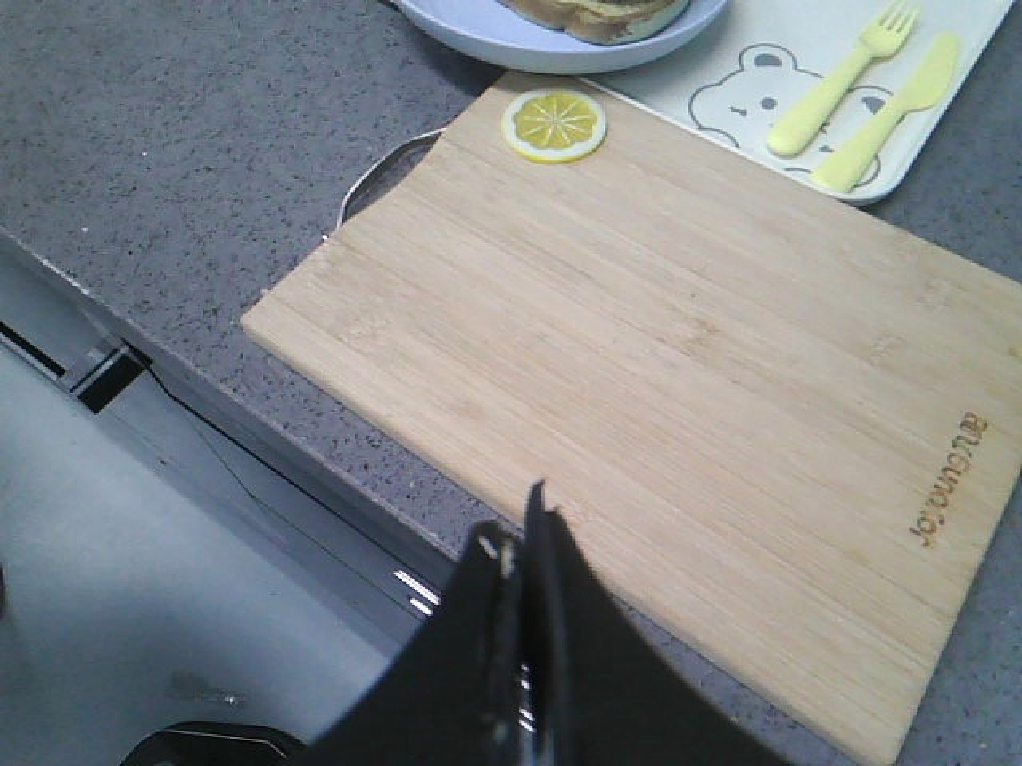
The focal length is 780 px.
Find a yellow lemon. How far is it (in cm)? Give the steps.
Pixel: (551, 123)
Opposite edges: (502, 125), (606, 125)
Apparent span = 606 - 502 = 104 px
Physical span: about 5.8 cm
Depth = focal length * physical span / apparent span = 780 * 5.8 / 104 = 43.5 cm
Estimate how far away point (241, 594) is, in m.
1.156
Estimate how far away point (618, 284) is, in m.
0.389
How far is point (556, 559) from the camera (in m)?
0.098
